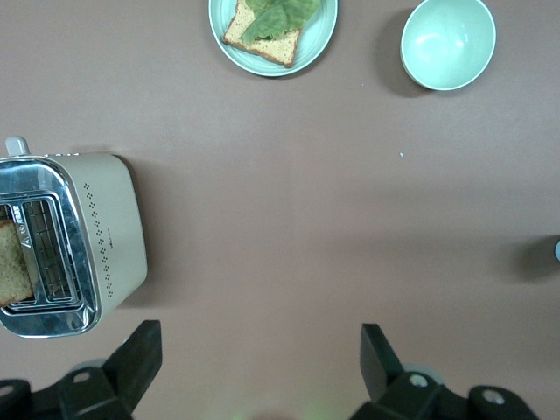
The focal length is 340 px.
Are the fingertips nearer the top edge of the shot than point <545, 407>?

Yes.

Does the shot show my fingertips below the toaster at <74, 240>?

Yes.

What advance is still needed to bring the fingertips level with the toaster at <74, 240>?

The axial distance from the jaws to the toaster at <74, 240> is 0.276 m.

